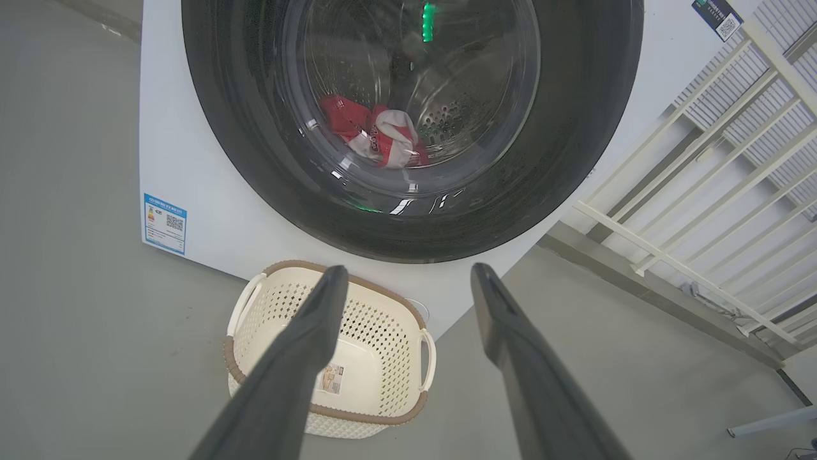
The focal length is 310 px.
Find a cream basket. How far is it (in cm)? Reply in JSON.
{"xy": [370, 393], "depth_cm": 56.3}
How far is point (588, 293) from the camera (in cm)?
137.6
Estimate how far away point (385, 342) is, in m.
0.607
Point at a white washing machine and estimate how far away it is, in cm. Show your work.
Location: (378, 135)
Edges: (140, 168), (609, 168)
Size in the image = 609 - 140 = 469 px
Real size ~ 66.8 cm
Depth = focal length * real size / size in the image = 310 * 66.8 / 469 = 44.2 cm
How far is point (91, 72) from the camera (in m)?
0.796
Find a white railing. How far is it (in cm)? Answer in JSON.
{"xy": [730, 241], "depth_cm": 155.4}
